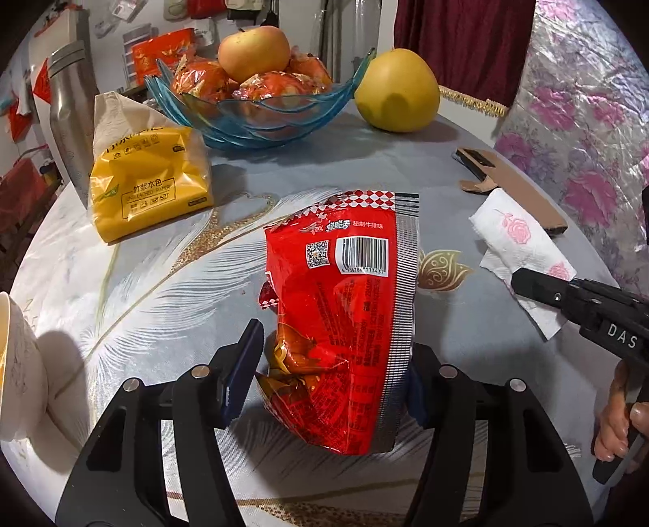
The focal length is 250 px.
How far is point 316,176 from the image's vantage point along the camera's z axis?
9.12 inches

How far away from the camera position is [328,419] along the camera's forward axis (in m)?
0.079

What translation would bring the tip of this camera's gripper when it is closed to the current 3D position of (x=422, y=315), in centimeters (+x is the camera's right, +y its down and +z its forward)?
(5.8, 0.0, 1.0)

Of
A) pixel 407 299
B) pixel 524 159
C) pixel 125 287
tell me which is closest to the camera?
pixel 407 299

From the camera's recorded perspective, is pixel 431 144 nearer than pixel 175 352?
No

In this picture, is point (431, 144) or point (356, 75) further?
point (431, 144)

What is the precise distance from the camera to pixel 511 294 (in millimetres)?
151

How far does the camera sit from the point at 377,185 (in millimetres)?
227

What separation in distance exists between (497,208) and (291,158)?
20.8cm

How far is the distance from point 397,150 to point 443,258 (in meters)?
0.177

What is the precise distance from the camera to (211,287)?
147mm

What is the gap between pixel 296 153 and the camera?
0.263 meters

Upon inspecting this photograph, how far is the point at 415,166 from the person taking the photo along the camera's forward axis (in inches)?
10.21

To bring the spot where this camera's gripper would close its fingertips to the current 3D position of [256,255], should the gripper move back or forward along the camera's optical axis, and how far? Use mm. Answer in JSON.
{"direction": "forward", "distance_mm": 35}

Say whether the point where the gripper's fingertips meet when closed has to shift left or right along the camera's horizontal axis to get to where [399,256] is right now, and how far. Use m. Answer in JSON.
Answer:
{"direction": "right", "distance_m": 0.026}

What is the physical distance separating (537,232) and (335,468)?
182mm

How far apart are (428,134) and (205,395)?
415 mm

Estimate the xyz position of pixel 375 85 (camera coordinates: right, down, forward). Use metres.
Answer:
(0.065, -0.228, 0.265)

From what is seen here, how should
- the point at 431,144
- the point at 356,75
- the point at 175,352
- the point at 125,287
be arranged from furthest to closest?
the point at 431,144
the point at 356,75
the point at 125,287
the point at 175,352

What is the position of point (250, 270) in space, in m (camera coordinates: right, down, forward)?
(-0.049, 0.007, 0.158)

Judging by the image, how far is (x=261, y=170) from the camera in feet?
0.781

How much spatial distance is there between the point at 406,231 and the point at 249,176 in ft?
0.623

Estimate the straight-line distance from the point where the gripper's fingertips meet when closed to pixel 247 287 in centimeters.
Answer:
5.5

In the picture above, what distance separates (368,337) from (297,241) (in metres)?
0.046

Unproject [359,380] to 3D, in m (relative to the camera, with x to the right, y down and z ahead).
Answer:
(0.011, 0.041, 0.077)

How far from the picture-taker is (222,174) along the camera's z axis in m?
0.233

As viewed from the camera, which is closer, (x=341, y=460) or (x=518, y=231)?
(x=341, y=460)
